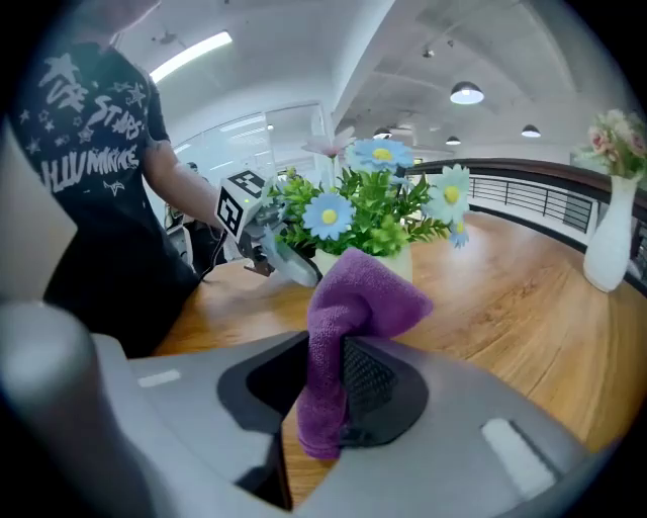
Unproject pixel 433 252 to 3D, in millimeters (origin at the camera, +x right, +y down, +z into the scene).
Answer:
(210, -5, 263)

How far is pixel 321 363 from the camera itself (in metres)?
0.090

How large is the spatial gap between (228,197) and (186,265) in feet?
0.913

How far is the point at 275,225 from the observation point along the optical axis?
0.201 metres

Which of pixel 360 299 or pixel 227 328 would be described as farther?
pixel 227 328

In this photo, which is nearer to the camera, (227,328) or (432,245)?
(227,328)

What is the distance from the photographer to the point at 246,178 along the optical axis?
0.185 m

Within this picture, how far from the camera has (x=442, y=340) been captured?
118mm

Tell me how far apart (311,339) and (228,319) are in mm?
178

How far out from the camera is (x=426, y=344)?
120 mm

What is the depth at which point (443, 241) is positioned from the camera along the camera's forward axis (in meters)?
0.295

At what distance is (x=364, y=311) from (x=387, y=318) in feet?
0.061

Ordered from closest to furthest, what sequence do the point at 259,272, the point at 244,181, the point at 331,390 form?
the point at 331,390, the point at 244,181, the point at 259,272

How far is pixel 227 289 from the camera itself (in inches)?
10.92

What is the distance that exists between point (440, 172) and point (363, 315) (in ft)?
3.381

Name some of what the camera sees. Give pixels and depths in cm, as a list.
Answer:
- purple cloth (353, 294): 10.4 cm

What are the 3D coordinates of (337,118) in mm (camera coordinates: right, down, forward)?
(201, -2442, 2198)

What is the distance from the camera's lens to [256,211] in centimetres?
18.2
